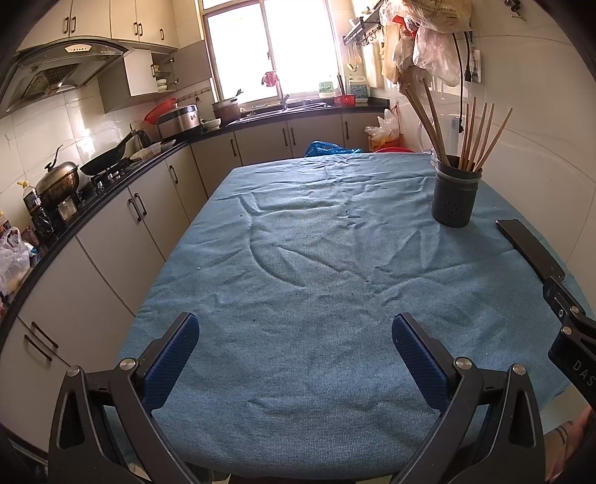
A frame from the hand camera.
Tell me how far into the scene point (400, 388) sits, measured from the camera.
Options: 15.2 centimeters | 3.3 centimeters | 7.1 centimeters | 1.6 centimeters
15.2 centimeters
Of point (164, 410) and the blue cloth @ (298, 261), which has the smaller depth?
Options: point (164, 410) | the blue cloth @ (298, 261)
point (164, 410)
the camera and point (370, 260) less than 56 centimeters apart?
Options: Yes | No
Yes
please estimate depth for point (183, 148)
Options: 87.0 centimeters | 133.1 centimeters | 203.6 centimeters
133.1 centimeters
